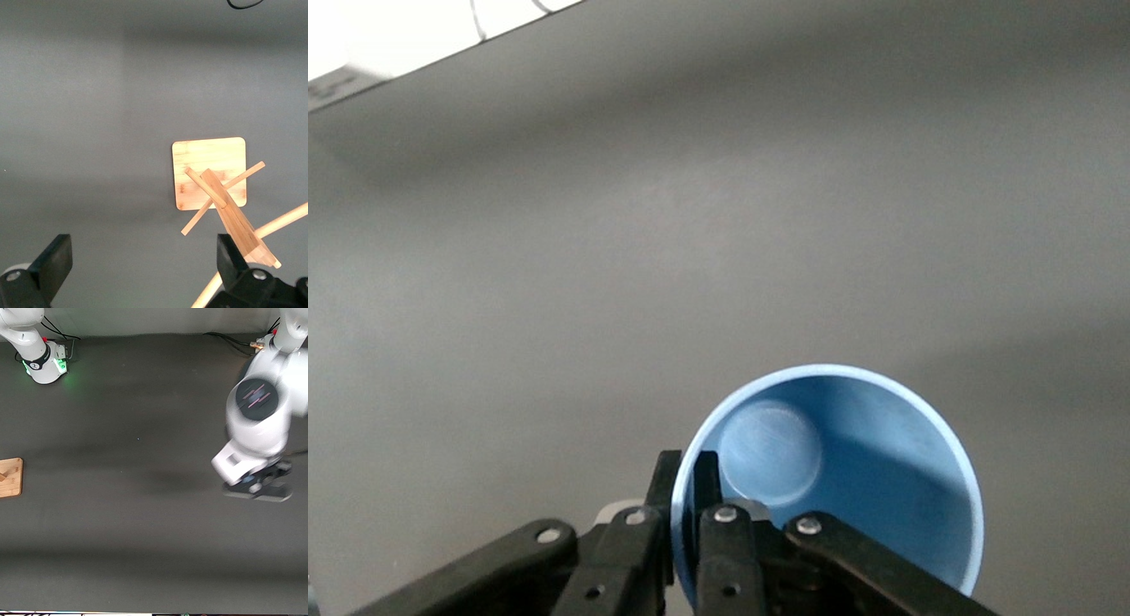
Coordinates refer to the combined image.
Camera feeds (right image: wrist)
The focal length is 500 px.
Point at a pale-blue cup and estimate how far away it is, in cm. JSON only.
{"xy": [847, 487], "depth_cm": 19.4}
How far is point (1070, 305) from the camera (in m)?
0.44
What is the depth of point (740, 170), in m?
0.52
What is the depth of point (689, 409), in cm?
57.3
